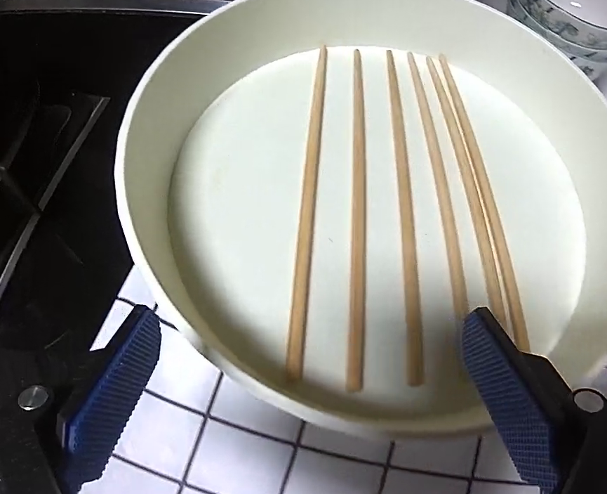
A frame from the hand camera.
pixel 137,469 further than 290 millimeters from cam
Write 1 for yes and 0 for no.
0
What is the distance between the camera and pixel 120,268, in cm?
24.6 centimeters
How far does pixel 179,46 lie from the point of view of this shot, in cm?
22.0 centimeters
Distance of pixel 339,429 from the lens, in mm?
134 millimeters
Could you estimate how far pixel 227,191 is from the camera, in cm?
24.1 centimeters
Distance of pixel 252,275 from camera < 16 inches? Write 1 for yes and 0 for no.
1
